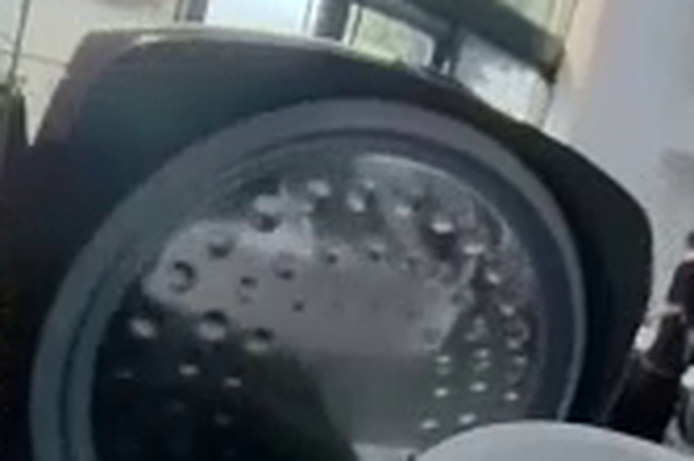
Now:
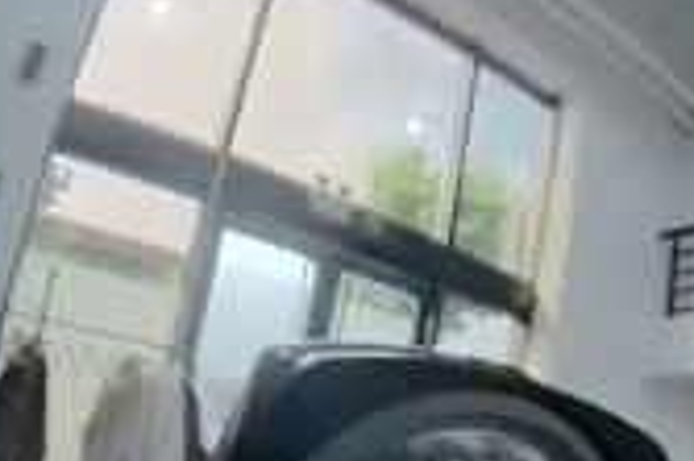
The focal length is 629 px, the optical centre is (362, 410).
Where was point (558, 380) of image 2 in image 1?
[562, 133]
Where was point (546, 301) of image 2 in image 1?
[574, 58]
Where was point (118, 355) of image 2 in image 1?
hidden
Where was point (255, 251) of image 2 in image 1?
out of view
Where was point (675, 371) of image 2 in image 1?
out of view
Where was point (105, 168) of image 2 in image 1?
out of view
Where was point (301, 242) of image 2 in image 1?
out of view
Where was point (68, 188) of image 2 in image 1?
out of view
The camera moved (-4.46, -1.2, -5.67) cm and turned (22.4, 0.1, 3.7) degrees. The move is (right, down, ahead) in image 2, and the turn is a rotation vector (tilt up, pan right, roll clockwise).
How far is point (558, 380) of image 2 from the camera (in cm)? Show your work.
In image 1: (562, 133)
Lens distortion: too large to triangulate
Depth ≈ 452.7 cm
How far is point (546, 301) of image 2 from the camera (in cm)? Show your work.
In image 1: (574, 58)
Lens distortion: too large to triangulate
Depth ≈ 461.8 cm
